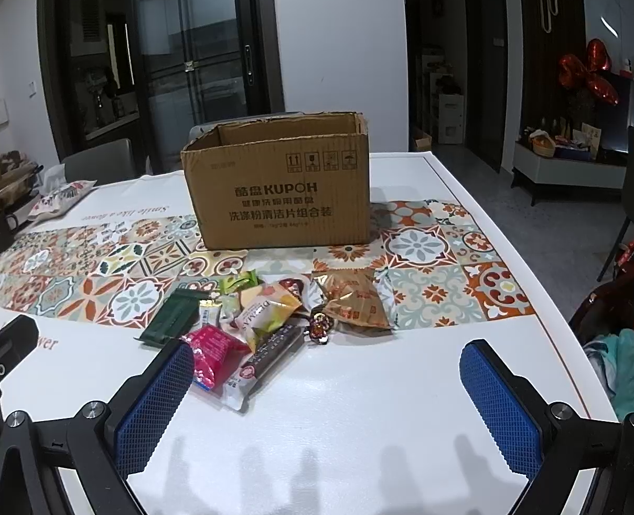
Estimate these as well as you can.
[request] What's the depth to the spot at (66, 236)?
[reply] 0.564 m
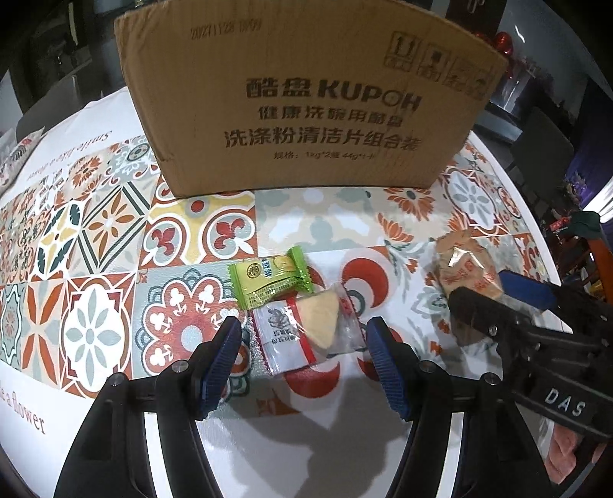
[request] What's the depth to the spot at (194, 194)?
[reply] 0.165 m
